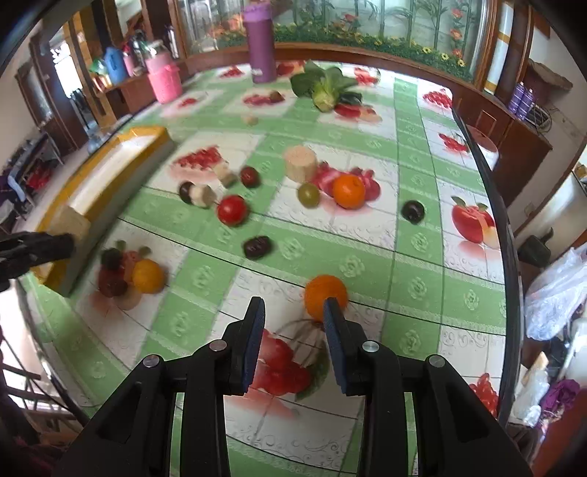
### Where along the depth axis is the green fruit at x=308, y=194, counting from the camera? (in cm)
21.9 cm.

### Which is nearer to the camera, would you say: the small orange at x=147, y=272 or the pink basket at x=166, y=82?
The small orange.

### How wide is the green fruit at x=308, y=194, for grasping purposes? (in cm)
2.3 cm.

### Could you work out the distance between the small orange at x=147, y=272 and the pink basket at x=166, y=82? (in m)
0.531 m.

